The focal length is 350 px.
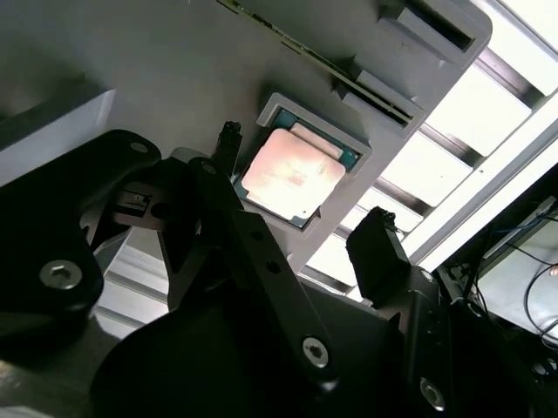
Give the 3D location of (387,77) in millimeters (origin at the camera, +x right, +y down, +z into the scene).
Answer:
(52, -61, 163)

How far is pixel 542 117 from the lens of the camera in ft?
0.590

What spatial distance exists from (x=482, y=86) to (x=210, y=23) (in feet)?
0.445

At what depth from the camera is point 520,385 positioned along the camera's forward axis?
0.267 feet

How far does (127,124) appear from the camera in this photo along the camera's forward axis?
0.588ft

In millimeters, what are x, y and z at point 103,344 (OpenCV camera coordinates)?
(-31, 24, 60)

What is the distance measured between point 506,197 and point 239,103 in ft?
0.545

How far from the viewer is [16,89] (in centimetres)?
17.1

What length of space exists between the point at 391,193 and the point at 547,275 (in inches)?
51.79

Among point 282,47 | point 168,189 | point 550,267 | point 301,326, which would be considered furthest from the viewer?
point 550,267

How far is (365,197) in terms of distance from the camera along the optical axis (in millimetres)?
208

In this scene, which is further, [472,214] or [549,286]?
[549,286]

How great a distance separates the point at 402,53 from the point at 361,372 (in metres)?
0.142

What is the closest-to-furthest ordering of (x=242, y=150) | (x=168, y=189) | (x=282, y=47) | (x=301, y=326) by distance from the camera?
(x=301, y=326)
(x=168, y=189)
(x=282, y=47)
(x=242, y=150)

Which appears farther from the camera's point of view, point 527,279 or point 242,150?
point 527,279

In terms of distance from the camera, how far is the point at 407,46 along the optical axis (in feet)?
0.510

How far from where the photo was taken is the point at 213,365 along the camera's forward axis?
6.1 cm

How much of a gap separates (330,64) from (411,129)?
45 mm

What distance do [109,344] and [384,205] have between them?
0.179 meters

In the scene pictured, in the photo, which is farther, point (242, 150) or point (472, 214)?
point (472, 214)

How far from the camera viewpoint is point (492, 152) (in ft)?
0.628

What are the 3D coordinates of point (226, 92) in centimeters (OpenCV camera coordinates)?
(-2.5, -5.6, 16.9)

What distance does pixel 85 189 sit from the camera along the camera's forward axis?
7.9 cm
